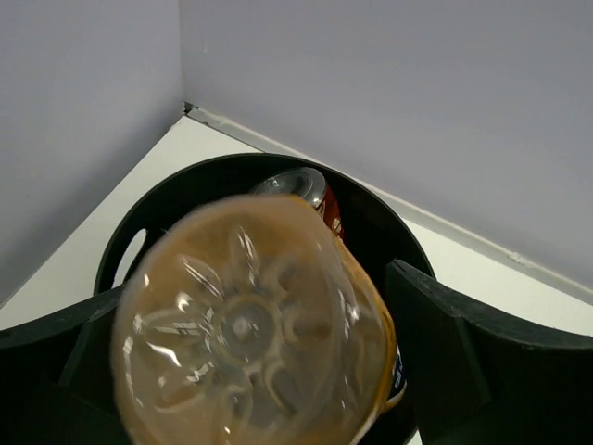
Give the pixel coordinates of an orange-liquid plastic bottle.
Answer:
(246, 328)

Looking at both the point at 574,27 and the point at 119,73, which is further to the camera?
the point at 119,73

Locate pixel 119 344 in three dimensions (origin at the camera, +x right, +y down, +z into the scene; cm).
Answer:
(-4.8, 3.1, 9.6)

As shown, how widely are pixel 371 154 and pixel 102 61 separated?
0.38 meters

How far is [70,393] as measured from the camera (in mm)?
76

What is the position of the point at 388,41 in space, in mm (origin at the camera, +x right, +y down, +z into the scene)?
(106, -220, 426)

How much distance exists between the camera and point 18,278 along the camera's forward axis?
0.43m

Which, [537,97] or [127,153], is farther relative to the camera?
[127,153]

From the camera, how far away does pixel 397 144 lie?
531 millimetres

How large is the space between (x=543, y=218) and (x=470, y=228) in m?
0.10

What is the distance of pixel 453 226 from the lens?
59.7 cm

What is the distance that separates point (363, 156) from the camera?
0.57 meters

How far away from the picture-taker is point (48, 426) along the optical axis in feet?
0.23

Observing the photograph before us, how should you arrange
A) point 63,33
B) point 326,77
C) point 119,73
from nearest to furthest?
point 63,33 < point 119,73 < point 326,77

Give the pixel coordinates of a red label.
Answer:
(330, 206)

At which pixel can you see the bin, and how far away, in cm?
[233, 171], 24.8 cm

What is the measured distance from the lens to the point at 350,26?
43.0cm

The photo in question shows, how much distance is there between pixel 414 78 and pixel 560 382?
0.46 m

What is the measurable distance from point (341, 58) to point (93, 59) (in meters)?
0.29

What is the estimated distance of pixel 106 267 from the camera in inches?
7.31
